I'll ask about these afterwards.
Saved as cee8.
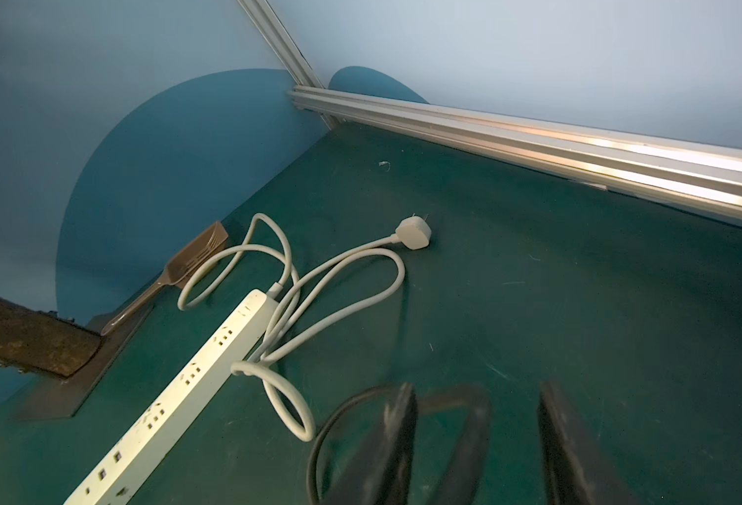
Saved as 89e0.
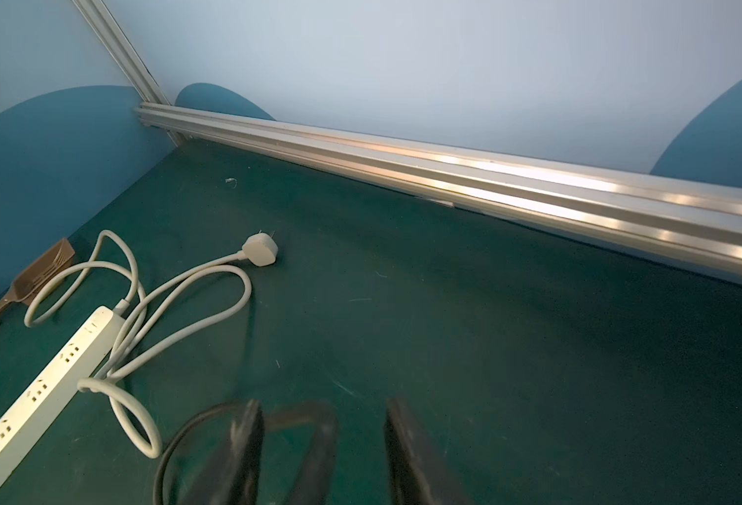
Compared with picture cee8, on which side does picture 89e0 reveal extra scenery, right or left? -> Right
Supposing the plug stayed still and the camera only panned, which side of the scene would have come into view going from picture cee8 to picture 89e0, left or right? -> Right
